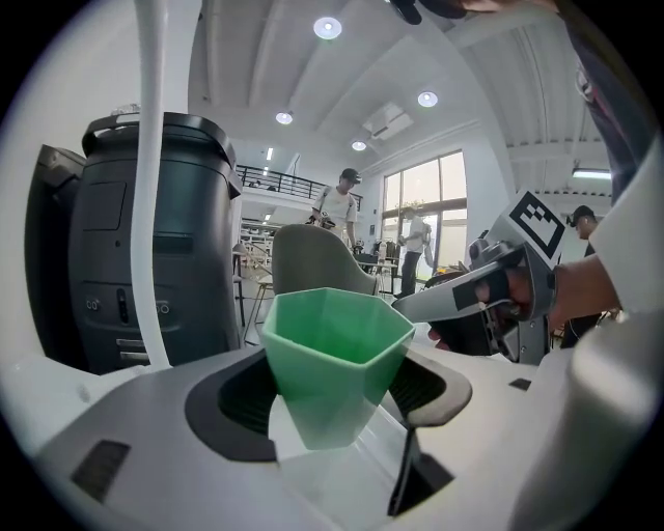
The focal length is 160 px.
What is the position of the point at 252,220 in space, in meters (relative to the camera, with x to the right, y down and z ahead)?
(-2.915, -1.744, 5.349)

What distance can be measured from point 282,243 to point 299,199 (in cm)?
558.7

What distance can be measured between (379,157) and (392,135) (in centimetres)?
98.5

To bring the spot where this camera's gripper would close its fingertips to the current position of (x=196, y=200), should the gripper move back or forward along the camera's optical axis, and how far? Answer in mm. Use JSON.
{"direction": "forward", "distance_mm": 194}

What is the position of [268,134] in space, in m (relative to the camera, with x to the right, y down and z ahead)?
(-2.089, -4.429, 4.078)

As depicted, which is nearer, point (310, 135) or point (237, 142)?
point (237, 142)

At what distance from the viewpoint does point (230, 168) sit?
38.6cm

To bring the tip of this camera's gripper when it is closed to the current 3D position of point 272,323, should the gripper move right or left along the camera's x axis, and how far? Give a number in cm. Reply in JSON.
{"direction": "left", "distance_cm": 4.1}

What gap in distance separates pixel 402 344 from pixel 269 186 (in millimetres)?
6090

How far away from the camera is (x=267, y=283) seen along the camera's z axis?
0.987 metres

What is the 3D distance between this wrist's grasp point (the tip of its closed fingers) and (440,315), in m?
0.088

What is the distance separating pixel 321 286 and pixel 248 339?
3.074ft

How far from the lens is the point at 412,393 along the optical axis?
6.9cm

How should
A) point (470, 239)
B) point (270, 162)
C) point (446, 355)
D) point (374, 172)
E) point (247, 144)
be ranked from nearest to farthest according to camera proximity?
point (446, 355)
point (470, 239)
point (247, 144)
point (270, 162)
point (374, 172)

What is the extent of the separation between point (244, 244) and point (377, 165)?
18.562 ft

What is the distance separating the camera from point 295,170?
5185 millimetres

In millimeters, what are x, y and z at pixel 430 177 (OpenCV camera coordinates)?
(3213, -2910, 4195)

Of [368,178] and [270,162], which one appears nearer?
[270,162]

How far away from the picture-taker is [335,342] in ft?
0.381

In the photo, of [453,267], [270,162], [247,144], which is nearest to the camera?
[453,267]

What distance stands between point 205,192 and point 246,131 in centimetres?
593.5

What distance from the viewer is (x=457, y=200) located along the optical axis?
11.601 feet

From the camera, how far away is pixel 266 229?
5.177 meters

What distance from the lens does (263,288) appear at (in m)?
1.051

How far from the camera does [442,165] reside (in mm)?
3748

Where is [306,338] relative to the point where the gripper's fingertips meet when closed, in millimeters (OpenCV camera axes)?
(-27, 1, 3)
